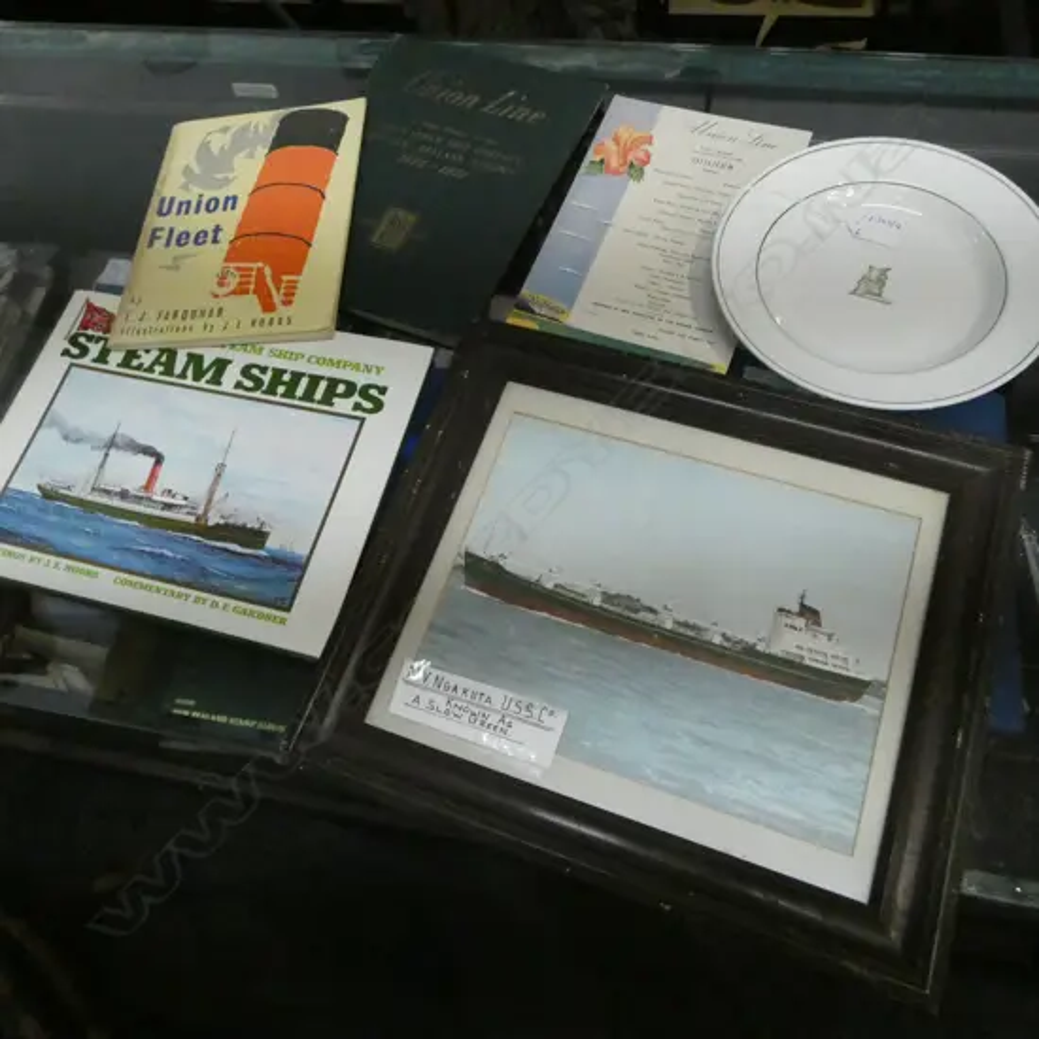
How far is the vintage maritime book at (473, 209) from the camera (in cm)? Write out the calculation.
Edge pixels: (485, 47), (399, 329)
Real size ~ 24.2 cm
Size in the image = sqrt((485 - 399)**2 + (329 - 47)**2) = 295 px
Focal length ~ 960 px
Distance = focal length * real size / size in the image = 960 * 24.2 / 295 = 78.8 cm
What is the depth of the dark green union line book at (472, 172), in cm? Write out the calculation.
Edge pixels: (484, 45), (397, 328)
Real size ~ 24.3 cm
Size in the image = sqrt((484 - 397)**2 + (328 - 45)**2) = 296 px
Distance = focal length * real size / size in the image = 960 * 24.3 / 296 = 78.8 cm
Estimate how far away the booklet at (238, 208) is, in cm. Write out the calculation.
Edge pixels: (111, 346), (364, 100)
Real size ~ 25.8 cm
Size in the image = sqrt((364 - 111)**2 + (346 - 100)**2) = 353 px
Distance = focal length * real size / size in the image = 960 * 25.8 / 353 = 70.2 cm
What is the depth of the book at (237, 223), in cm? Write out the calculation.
Edge pixels: (111, 346), (363, 98)
Real size ~ 25.9 cm
Size in the image = sqrt((363 - 111)**2 + (346 - 98)**2) = 354 px
Distance = focal length * real size / size in the image = 960 * 25.9 / 354 = 70.2 cm
